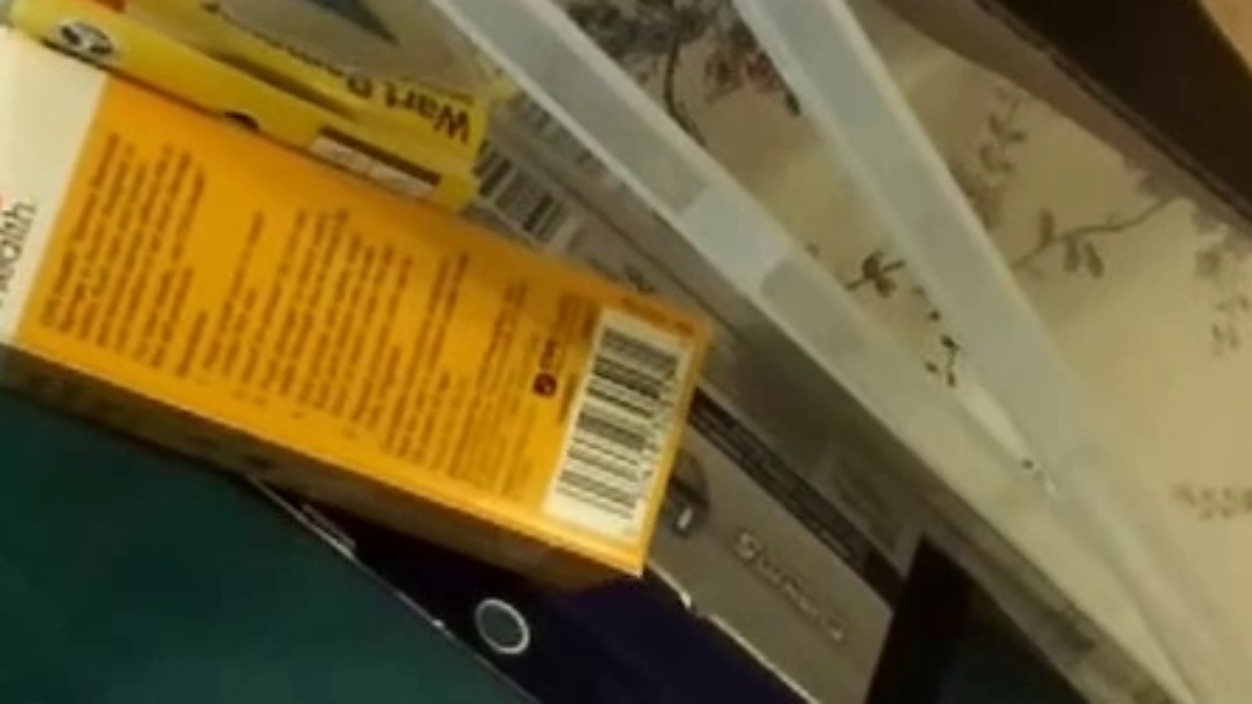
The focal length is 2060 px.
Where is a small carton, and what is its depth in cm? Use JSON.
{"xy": [124, 256], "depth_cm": 33.0}
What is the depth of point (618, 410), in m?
0.362
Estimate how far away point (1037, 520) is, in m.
0.343
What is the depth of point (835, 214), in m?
0.567
